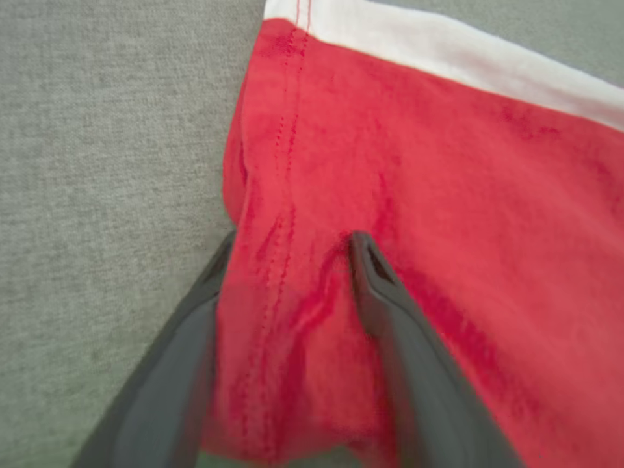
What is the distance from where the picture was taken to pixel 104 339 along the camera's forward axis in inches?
2.98

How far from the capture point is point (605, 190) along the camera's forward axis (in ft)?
0.442

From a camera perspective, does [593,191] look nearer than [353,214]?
No

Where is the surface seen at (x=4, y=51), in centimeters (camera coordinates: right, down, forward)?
(-9.8, -5.8, 8.7)

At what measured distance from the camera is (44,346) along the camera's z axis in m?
0.071

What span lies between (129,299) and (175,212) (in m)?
0.027

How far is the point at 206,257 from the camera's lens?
88 mm

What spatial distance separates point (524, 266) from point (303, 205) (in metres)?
0.077

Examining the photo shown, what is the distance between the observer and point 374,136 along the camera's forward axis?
0.362 feet

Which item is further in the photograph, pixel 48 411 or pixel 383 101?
pixel 383 101

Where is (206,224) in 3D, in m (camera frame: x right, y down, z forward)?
(-0.031, -0.003, 0.091)

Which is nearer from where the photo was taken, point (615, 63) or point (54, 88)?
point (54, 88)

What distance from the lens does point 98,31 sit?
0.099m

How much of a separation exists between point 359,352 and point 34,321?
0.270ft

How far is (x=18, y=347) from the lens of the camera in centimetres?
7.0

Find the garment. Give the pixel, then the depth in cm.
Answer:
(457, 195), 11.2 cm

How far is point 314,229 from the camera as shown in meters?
0.092

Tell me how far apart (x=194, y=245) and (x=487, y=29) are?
18.7cm
